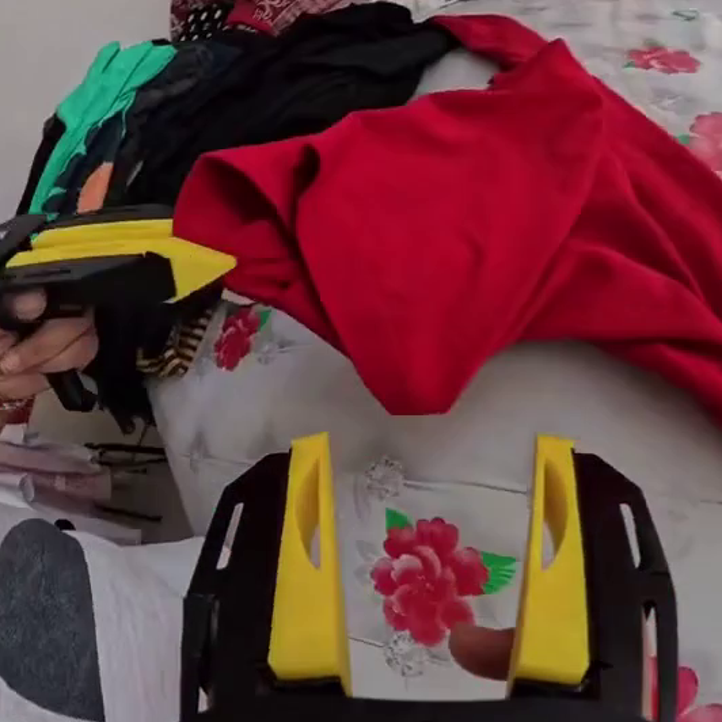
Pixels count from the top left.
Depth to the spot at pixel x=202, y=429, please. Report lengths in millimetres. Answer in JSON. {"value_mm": 556}
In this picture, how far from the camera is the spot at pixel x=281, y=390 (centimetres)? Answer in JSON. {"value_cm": 47.8}
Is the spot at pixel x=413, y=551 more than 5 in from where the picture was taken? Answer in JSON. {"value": true}
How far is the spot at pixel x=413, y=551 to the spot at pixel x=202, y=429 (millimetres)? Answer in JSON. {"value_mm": 392}
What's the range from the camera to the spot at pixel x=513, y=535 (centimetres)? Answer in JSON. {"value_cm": 25.9}
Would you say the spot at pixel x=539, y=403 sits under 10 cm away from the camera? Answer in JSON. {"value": false}
